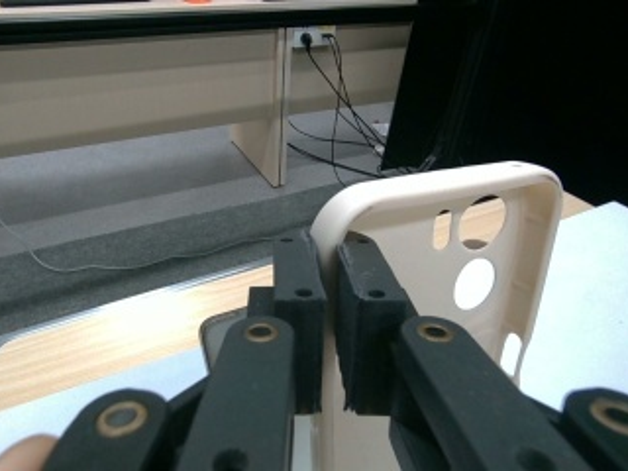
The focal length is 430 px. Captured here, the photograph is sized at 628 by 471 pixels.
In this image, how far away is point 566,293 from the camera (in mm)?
475

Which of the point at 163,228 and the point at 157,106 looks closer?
the point at 157,106

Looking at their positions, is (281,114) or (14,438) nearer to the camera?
(14,438)

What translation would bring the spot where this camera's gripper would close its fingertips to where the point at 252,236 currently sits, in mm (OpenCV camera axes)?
(-241, -4, 1512)

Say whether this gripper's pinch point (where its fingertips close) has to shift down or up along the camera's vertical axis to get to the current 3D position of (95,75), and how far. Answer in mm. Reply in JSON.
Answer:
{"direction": "up", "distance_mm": 528}

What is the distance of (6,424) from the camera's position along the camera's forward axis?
0.999ft

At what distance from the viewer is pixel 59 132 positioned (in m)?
1.383

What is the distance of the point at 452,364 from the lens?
0.209 ft

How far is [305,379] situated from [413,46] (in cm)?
150.6

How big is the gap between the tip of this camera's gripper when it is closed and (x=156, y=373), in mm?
292

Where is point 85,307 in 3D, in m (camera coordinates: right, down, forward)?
(-0.716, 0.224, 1.285)

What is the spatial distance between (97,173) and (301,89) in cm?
103.7

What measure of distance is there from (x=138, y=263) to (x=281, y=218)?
0.581 m

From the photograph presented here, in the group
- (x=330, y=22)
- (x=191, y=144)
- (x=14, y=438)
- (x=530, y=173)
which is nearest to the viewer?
(x=530, y=173)

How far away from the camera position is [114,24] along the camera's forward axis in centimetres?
92.5

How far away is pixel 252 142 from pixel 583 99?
1.321m

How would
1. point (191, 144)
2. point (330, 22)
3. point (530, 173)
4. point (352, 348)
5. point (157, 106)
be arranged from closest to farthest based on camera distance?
1. point (352, 348)
2. point (530, 173)
3. point (330, 22)
4. point (157, 106)
5. point (191, 144)

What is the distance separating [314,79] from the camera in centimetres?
169.0

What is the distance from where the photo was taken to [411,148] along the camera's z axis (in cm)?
165.6

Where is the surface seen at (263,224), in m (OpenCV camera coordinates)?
(-0.202, -0.043, 1.693)

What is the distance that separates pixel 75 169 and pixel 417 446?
7.336 feet

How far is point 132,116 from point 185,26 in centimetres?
58.6

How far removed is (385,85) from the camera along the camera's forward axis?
1.863 metres

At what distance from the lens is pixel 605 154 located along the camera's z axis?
115.2cm

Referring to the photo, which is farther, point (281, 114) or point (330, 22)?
point (281, 114)

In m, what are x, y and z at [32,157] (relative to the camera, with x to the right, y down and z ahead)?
(-1.392, -0.384, 2.007)

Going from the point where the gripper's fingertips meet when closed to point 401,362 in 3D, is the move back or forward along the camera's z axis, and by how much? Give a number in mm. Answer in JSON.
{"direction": "back", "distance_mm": 43}
